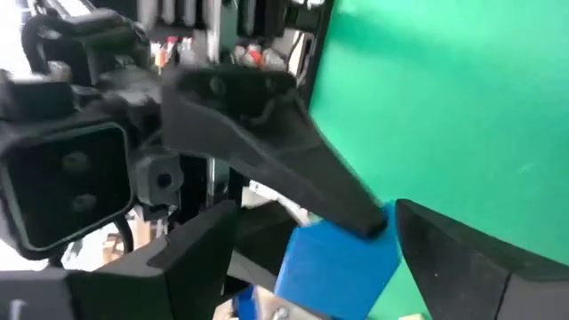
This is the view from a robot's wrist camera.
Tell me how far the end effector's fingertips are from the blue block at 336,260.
0.031 metres

